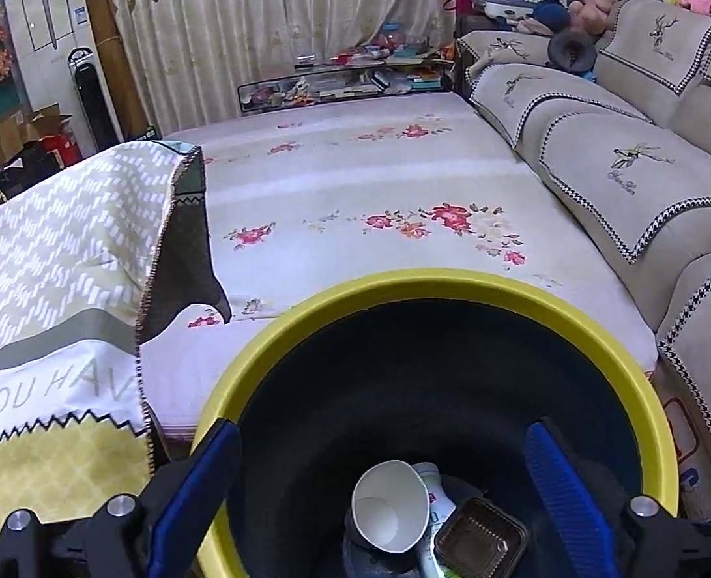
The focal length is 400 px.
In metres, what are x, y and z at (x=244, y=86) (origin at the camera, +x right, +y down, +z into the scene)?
(-0.738, -1.325, 2.311)

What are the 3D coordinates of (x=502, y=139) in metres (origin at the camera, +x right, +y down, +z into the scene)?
(0.616, -0.651, 1.550)

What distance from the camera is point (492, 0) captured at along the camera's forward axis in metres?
1.591

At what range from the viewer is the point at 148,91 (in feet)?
7.503

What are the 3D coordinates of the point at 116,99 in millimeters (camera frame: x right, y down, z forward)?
(-1551, -1241, 2040)

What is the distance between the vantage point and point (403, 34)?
2257 millimetres

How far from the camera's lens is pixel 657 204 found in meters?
0.672

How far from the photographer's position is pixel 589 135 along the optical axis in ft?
3.087

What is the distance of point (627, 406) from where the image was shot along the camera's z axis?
0.549 ft

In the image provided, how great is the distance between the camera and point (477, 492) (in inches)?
12.39

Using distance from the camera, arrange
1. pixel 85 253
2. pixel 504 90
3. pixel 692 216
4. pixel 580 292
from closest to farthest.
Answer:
pixel 85 253, pixel 692 216, pixel 580 292, pixel 504 90

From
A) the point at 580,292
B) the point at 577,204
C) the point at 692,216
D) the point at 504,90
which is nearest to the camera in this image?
the point at 692,216

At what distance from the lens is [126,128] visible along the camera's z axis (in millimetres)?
2174

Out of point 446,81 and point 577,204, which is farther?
point 446,81

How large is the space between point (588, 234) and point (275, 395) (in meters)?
1.083

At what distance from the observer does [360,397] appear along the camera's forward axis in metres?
0.270

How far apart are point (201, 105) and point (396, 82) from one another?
133.9 cm

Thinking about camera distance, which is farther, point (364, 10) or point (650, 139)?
point (364, 10)

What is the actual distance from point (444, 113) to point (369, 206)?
966 millimetres

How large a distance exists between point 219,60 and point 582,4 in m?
2.231

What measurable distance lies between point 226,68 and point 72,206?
2.554m

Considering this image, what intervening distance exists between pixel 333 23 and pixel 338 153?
4.615 ft
